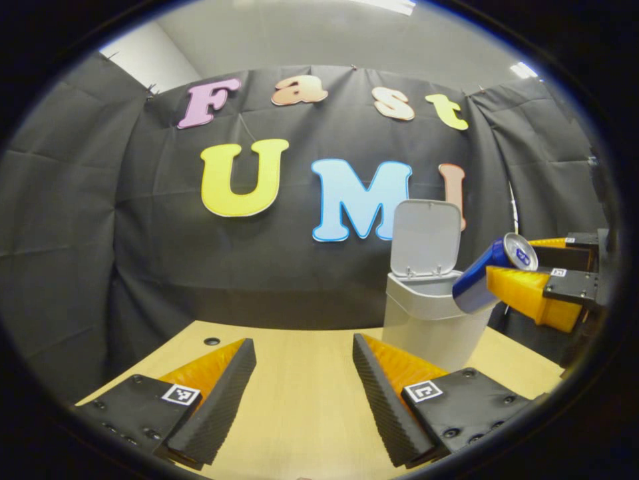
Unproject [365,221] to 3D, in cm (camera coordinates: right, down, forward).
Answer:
(16.4, -7.4, 73.9)

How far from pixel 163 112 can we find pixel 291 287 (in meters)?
1.165

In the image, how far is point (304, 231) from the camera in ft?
2.423

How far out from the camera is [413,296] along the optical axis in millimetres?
355

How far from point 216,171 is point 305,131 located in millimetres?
382

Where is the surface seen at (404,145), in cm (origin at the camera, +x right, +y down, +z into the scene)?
(35.8, -44.1, 75.6)

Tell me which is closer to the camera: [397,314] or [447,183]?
[397,314]

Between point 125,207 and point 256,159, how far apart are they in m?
0.665

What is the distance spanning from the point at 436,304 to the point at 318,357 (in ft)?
1.386

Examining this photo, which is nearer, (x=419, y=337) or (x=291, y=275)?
(x=419, y=337)

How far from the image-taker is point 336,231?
0.734 metres

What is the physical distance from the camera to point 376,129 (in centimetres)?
74.5

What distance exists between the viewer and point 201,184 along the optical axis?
704mm

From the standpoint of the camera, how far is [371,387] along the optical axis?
0.086 meters

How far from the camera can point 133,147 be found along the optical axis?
0.656 meters

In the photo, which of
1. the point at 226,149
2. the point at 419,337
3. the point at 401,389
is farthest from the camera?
the point at 226,149

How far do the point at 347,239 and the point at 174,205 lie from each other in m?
0.689

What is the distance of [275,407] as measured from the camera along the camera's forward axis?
31.7 centimetres

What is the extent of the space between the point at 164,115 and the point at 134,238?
0.718m

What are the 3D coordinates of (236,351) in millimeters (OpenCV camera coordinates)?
(-52, 81, 112)

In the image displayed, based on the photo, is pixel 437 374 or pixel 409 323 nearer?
pixel 437 374

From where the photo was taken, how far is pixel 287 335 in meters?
0.716

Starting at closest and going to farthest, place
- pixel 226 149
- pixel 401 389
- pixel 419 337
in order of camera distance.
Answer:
pixel 401 389 → pixel 419 337 → pixel 226 149
